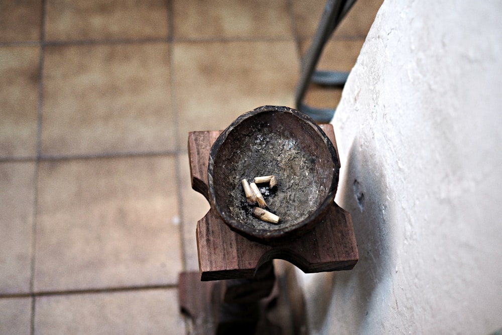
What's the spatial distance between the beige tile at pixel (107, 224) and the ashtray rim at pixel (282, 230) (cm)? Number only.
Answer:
64.1
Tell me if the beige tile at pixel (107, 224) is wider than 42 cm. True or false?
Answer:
False.
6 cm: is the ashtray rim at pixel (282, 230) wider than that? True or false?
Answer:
True.
